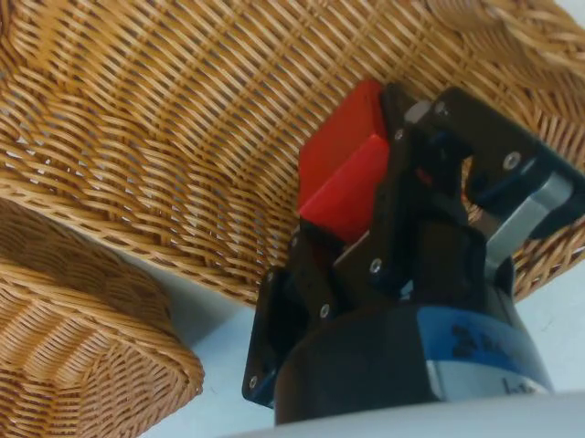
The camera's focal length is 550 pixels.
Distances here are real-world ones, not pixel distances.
<question>Can you estimate how far the spot at pixel (290, 37) is from the spot at pixel (114, 243)? Answer in a sentence.</question>
<answer>The actual distance between the spot at pixel (114, 243) and the spot at pixel (290, 37) is close to 121 millimeters.</answer>
<question>Can you estimate how far the spot at pixel (297, 67) is from the spot at pixel (69, 190)? Answer in a sentence.</question>
<answer>The actual distance between the spot at pixel (69, 190) and the spot at pixel (297, 67) is close to 115 millimeters.</answer>
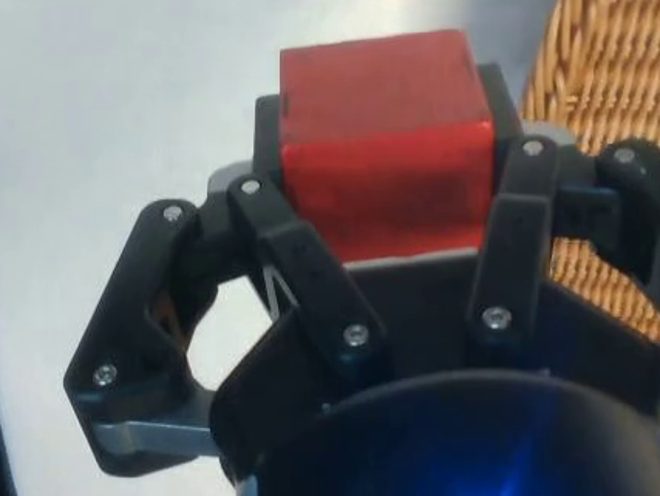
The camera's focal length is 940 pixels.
<question>Can you estimate how far the spot at pixel (159, 166) is from the spot at pixel (51, 467)? Answer in a sentence.</question>
<answer>The actual distance between the spot at pixel (51, 467) and the spot at pixel (159, 166) is close to 250 millimeters.</answer>
<question>Can you estimate how far the spot at pixel (53, 345) is from the spot at pixel (456, 322)? Answer in a sentence.</question>
<answer>The actual distance between the spot at pixel (456, 322) and the spot at pixel (53, 345) is close to 399 millimeters.</answer>
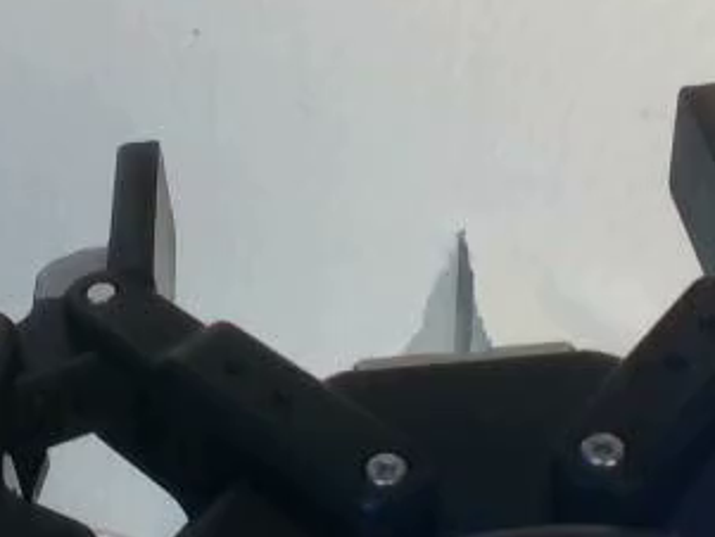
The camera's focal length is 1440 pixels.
<question>Can you estimate how far the spot at pixel (160, 103) is from the spot at pixel (184, 58)? Answer in a sentence.</question>
<answer>The actual distance between the spot at pixel (184, 58) and the spot at pixel (160, 103) is close to 27 millimeters.</answer>
<question>Can you estimate how far the spot at pixel (621, 229) is from the spot at pixel (119, 466)? Answer in a sentence.</question>
<answer>The actual distance between the spot at pixel (119, 466) and the spot at pixel (621, 229) is close to 312 millimeters.</answer>
